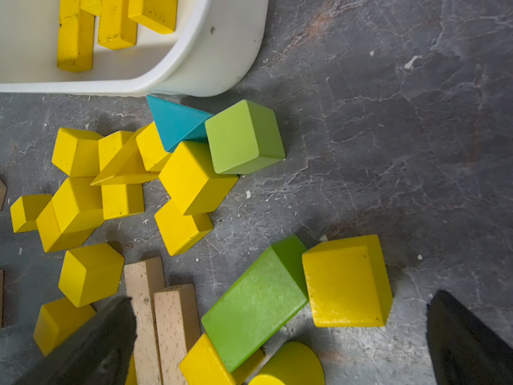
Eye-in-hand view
<question>If the green block @ (254,306) were nudged slightly to the right in the image, would the gap between it and the squat yellow block @ (346,283) in the photo shrink?</question>
<answer>yes</answer>
<question>Should a rope on the squat yellow block @ (346,283) be pulled leftwards to centre it in the frame?</question>
<answer>yes</answer>
